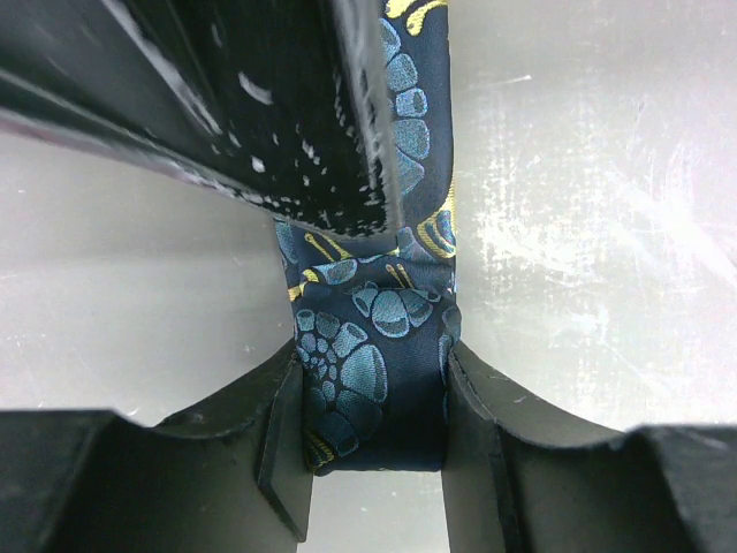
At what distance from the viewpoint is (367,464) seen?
12.2cm

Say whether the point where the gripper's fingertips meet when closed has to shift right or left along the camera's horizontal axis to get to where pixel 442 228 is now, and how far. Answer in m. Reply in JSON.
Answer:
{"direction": "right", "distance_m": 0.020}

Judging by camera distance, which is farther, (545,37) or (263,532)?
(545,37)

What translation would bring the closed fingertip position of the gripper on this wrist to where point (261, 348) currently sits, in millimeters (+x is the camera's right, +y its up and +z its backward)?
(-41, -6, -10)

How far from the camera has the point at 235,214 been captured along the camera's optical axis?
149 mm

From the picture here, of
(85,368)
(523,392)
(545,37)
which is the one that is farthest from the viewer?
(85,368)

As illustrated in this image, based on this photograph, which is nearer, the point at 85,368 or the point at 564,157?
the point at 564,157

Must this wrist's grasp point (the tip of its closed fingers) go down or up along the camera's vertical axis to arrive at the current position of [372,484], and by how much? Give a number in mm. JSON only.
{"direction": "down", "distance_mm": 59}

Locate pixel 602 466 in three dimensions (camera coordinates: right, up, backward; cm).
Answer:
(2.0, -1.7, -3.9)

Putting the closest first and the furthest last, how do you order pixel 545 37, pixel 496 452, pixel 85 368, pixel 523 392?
pixel 496 452 < pixel 523 392 < pixel 545 37 < pixel 85 368

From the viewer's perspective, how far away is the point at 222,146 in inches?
2.61

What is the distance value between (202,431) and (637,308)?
0.455ft

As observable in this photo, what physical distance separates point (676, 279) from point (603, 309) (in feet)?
0.08

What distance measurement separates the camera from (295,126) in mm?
65

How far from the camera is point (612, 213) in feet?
0.46

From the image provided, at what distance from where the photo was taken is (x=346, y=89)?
0.06m

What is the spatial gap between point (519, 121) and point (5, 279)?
185 mm

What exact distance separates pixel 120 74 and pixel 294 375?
66mm

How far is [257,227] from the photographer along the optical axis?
150mm

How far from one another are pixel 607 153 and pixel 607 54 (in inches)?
1.12

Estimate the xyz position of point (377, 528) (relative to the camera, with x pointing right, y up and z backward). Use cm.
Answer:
(0.1, -9.7, -17.2)

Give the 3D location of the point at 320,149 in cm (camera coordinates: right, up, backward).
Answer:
(-0.8, 2.0, -6.9)

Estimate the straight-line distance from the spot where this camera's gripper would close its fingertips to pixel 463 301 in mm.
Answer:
31

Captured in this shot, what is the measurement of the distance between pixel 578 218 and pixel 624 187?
0.64 inches

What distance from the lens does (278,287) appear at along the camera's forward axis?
15.4 centimetres

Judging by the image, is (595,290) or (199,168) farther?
(595,290)

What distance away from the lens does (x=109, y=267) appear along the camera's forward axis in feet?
0.51
